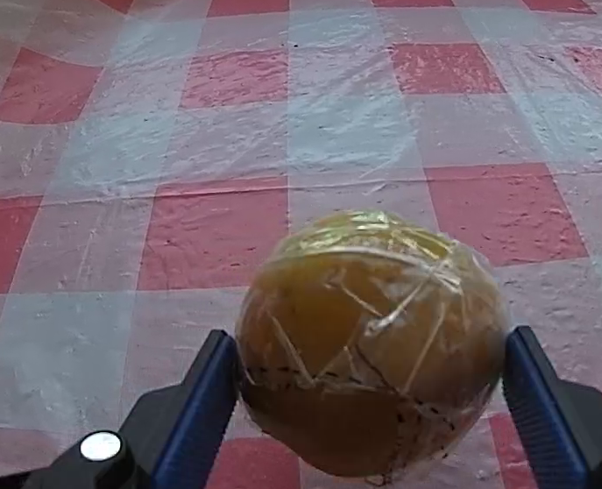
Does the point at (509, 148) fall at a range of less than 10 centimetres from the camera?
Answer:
no
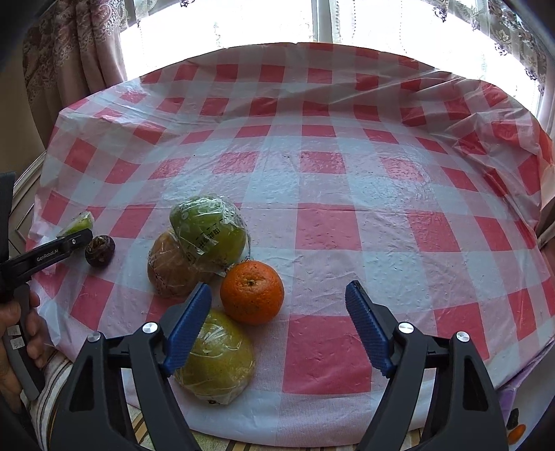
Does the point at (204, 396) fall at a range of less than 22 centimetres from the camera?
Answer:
yes
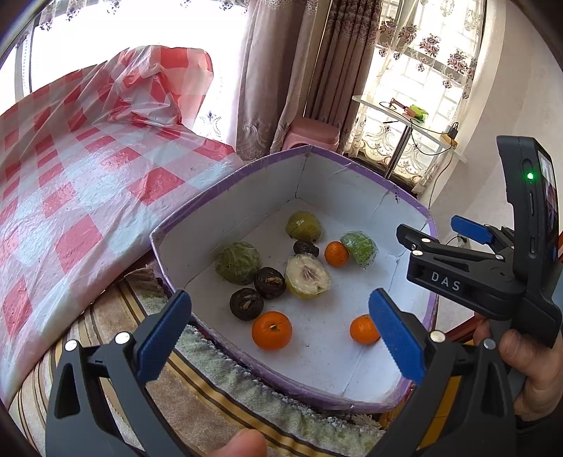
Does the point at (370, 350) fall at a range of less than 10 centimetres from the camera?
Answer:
no
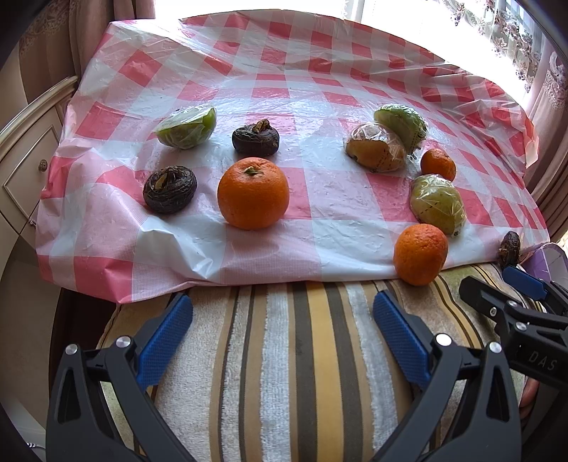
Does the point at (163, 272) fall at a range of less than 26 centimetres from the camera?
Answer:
yes
